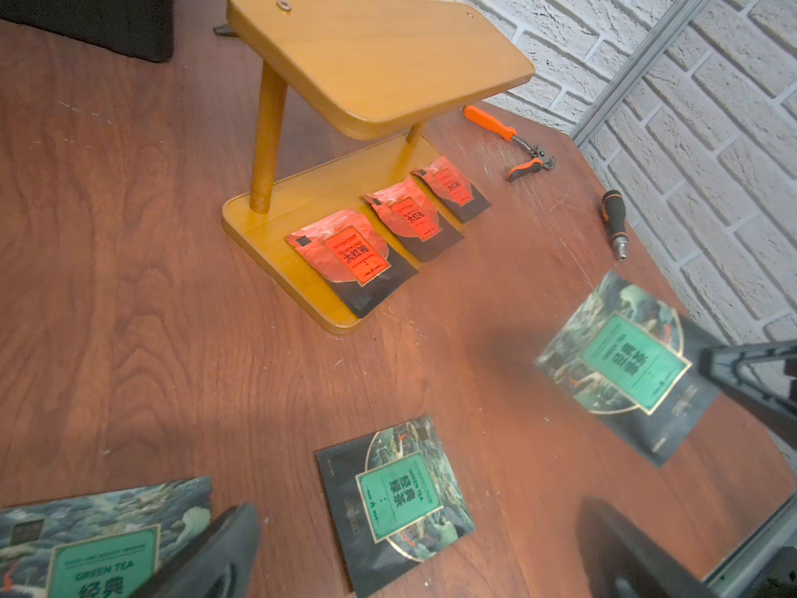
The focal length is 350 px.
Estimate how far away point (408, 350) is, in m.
0.295
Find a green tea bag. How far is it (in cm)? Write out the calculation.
Pixel: (629, 363)
Edges: (597, 416), (679, 314)
Size in pixels = √((679 − 597)² + (416 − 314)²) = 131 px
Real size ≈ 7.5 cm
Depth = focal length × real size / size in pixels = 350 × 7.5 / 131 = 20.0 cm
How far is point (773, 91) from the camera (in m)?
0.544
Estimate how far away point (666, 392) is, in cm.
19.5
